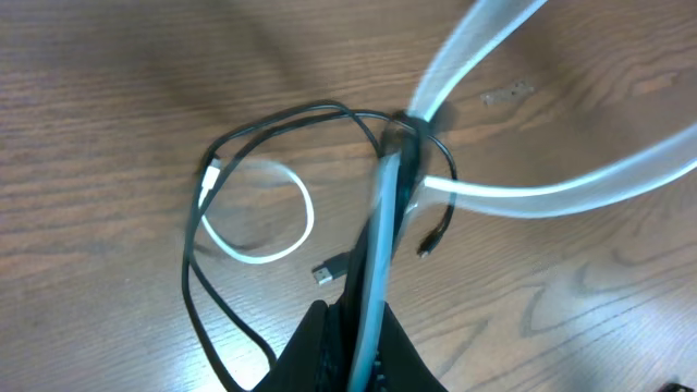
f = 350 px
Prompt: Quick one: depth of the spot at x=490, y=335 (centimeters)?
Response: about 37.0cm

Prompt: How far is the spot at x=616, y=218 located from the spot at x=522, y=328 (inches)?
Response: about 8.2in

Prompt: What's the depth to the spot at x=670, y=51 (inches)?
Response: about 20.9in

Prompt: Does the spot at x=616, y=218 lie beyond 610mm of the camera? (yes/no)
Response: no

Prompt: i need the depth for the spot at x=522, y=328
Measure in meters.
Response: about 0.386m

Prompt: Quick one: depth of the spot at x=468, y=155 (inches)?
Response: about 14.9in

